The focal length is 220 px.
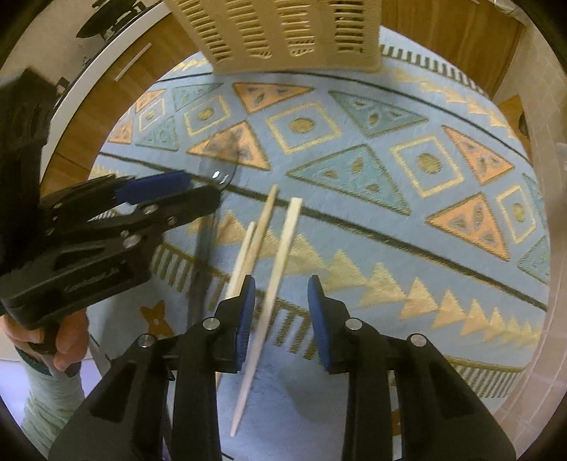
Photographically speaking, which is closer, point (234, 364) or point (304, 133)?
point (234, 364)

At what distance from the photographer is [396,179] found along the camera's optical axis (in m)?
0.13

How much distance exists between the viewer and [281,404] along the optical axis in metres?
0.12

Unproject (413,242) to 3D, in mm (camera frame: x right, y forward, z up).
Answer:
(85, 124, -7)

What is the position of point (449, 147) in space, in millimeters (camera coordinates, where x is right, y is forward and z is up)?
(134, 127, 67)

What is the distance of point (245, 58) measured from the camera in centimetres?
16.9

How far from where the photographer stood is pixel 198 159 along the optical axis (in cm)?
17.7

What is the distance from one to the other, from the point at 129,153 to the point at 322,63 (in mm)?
245

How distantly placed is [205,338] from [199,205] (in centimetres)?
8.1

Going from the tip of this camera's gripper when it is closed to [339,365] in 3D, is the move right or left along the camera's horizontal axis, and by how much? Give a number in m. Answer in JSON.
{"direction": "right", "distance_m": 0.018}

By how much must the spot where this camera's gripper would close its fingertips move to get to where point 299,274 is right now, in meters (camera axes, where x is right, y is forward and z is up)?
(0.010, 0.008, 0.009)

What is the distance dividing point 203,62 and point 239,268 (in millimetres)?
278

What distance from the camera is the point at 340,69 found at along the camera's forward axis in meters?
0.16

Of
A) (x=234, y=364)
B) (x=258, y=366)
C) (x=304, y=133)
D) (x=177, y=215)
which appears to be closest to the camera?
(x=234, y=364)

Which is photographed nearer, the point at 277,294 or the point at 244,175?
the point at 277,294

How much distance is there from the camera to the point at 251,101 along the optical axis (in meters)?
0.18

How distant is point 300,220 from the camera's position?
144 mm

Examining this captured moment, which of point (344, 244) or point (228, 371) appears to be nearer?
point (228, 371)

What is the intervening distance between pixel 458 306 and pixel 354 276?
0.271ft

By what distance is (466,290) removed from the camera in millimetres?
107

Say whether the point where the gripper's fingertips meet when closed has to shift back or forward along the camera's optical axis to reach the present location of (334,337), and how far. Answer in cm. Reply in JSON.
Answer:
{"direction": "back", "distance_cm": 5.8}

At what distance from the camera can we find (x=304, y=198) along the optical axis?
0.15 m

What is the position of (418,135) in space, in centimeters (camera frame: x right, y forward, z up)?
(10.6, 13.5, 7.5)

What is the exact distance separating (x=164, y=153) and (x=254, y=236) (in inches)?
5.49

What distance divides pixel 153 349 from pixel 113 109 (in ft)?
2.06

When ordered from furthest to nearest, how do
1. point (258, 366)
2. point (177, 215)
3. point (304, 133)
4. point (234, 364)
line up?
point (304, 133), point (258, 366), point (177, 215), point (234, 364)

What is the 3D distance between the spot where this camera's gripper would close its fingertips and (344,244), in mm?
48
